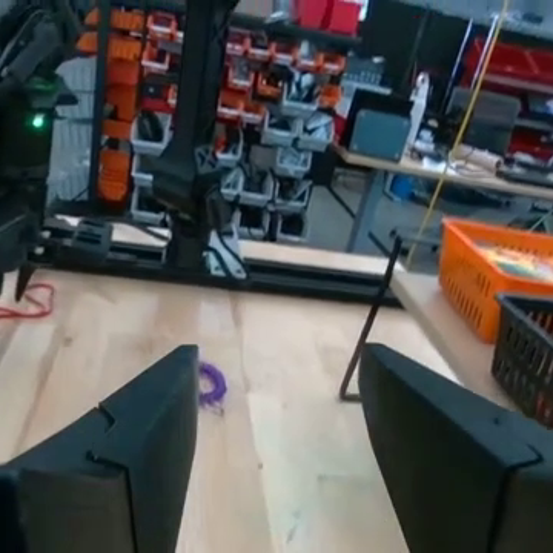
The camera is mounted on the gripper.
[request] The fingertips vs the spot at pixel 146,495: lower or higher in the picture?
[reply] Higher.
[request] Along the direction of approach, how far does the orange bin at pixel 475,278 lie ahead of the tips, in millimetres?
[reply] Approximately 236 millimetres.
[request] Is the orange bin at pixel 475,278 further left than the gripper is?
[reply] No.
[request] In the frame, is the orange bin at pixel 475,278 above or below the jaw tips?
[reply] Above.
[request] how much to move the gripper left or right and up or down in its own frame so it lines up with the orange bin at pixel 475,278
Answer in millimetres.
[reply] Right by 164 millimetres; down by 68 millimetres.
